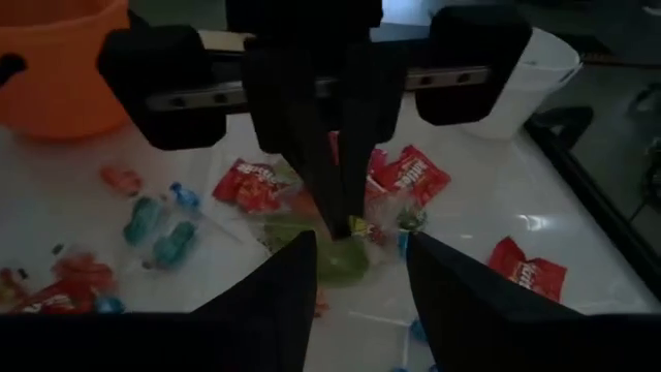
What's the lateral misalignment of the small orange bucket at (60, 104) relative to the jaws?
left: 28.6 cm
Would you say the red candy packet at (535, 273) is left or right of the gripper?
right
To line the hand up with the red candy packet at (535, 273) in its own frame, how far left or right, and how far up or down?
right: 18.0 cm, then down: 13.1 cm
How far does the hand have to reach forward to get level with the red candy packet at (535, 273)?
~17.2 cm
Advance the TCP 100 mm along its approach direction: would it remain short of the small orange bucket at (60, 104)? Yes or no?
yes
